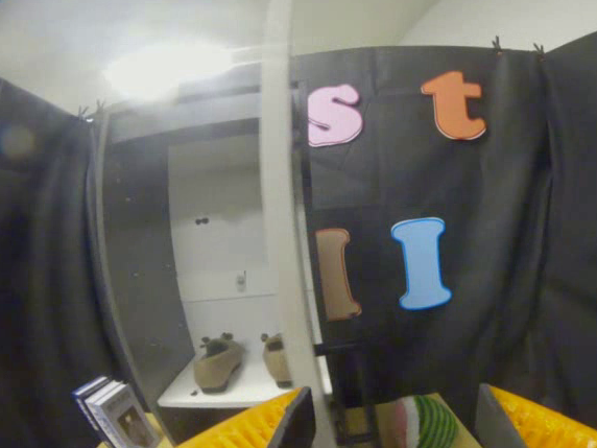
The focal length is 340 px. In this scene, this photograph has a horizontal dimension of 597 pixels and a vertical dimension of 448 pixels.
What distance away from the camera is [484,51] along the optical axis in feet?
2.825

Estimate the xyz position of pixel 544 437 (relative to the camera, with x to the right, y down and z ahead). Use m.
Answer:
(0.072, 0.078, 0.067)

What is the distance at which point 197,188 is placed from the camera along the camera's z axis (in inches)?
32.77

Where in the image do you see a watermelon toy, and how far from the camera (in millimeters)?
[429, 428], 610 millimeters

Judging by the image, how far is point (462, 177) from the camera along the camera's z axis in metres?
0.871

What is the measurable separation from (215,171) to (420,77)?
0.662 meters

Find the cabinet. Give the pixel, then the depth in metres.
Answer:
(146,288), 0.657 metres

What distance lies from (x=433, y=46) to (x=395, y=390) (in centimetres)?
127.8

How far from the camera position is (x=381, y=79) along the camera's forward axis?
37.10 inches

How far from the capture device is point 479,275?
0.850 metres

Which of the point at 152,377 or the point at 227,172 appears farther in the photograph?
the point at 227,172

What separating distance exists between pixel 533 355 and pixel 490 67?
109.3 centimetres

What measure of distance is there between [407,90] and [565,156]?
514 millimetres

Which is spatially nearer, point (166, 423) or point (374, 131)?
point (166, 423)

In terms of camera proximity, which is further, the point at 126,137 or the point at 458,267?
the point at 458,267

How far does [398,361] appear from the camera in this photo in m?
0.921

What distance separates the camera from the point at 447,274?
886mm

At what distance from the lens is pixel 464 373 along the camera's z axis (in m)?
0.868

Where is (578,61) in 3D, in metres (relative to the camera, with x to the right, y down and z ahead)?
(0.718, -0.580, 0.621)

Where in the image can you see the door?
(289, 288)
